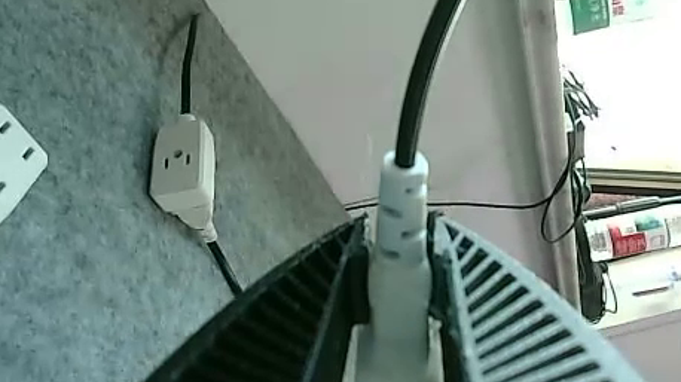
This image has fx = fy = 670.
Query: the depth at the white plug at pixel column 183, row 153?
Result: The white plug at pixel column 183, row 153 sits about 355 mm away.
